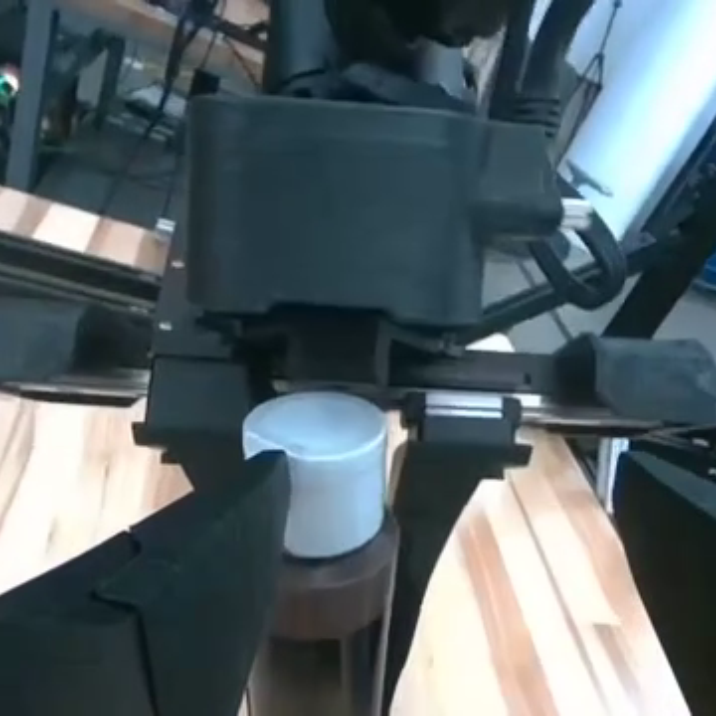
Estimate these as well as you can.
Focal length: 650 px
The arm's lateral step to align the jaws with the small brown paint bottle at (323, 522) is 1.0 inches left.
